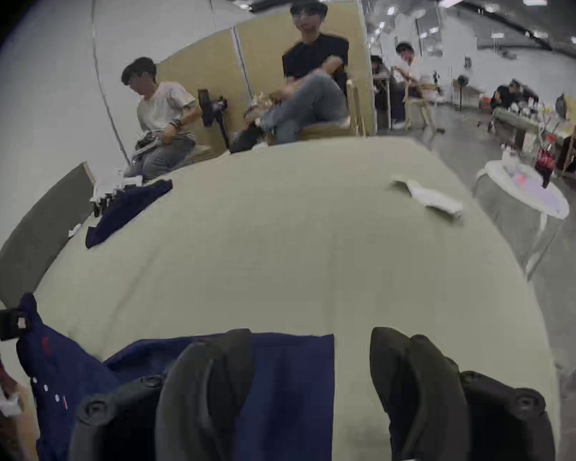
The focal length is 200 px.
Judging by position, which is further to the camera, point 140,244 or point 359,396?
point 140,244

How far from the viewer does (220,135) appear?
5.437 feet

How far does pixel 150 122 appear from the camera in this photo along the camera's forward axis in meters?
1.10

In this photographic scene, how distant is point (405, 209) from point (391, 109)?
110.37 inches

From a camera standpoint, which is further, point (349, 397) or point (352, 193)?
point (352, 193)

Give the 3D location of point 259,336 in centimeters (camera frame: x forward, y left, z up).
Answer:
(17.9, 3.0, -10.2)

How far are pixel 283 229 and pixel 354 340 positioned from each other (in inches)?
7.57

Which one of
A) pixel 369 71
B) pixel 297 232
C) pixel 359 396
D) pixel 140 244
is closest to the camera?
pixel 359 396

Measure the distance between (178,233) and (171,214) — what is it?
4.97 inches

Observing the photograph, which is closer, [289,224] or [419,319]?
[419,319]

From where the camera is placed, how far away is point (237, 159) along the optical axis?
0.70 m

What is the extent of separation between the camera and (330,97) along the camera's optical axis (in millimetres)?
870

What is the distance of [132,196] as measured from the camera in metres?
0.60

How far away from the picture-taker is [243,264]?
0.885 ft

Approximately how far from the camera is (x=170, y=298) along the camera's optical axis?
0.821ft

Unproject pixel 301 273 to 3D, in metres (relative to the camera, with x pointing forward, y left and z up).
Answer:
(0.235, -0.016, -0.050)

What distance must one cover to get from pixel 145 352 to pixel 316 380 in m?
0.20

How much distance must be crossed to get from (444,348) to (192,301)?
0.29 meters

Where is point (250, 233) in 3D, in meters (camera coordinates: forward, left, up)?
(0.322, 0.060, -0.004)

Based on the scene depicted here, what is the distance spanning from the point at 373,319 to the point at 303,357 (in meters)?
0.07

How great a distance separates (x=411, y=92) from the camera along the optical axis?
1878 millimetres

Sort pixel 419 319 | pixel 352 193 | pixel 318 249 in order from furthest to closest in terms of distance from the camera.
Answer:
pixel 352 193, pixel 318 249, pixel 419 319

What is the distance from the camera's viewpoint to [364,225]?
27.6 centimetres
